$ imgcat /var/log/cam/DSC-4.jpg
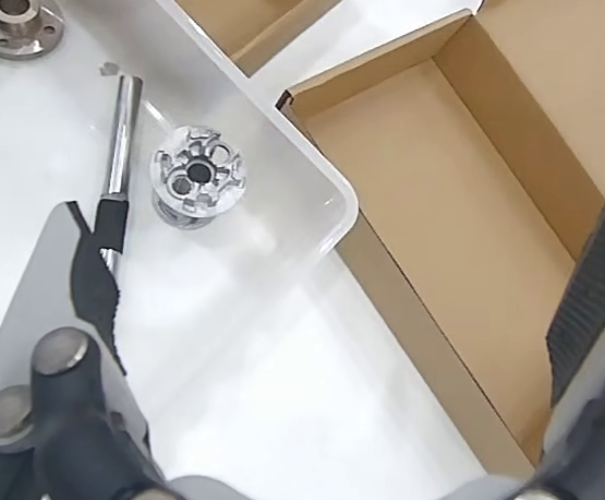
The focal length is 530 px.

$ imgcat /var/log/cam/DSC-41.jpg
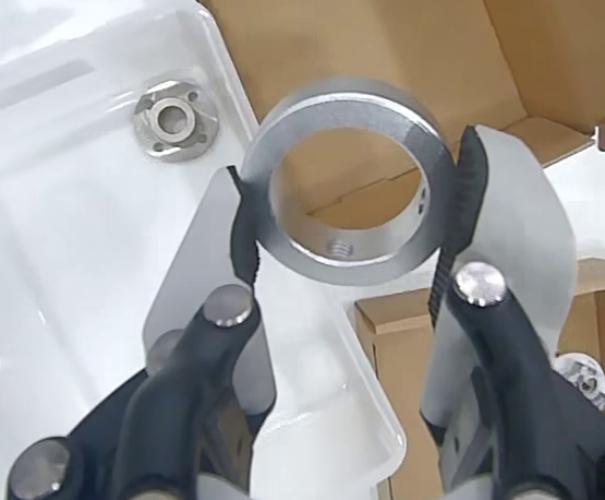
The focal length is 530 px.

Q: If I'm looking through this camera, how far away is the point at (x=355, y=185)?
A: About 0.379 m
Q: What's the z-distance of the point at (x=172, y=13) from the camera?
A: About 0.287 m
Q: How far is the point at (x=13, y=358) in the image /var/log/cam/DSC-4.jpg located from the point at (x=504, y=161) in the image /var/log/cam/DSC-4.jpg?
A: About 0.436 m
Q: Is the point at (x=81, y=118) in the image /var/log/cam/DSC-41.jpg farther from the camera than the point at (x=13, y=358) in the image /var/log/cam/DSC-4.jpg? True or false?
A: True
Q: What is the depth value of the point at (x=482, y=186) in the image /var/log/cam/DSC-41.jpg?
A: About 0.098 m
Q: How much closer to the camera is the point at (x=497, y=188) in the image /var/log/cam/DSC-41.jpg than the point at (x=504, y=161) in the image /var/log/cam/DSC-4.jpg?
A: 0.357 m
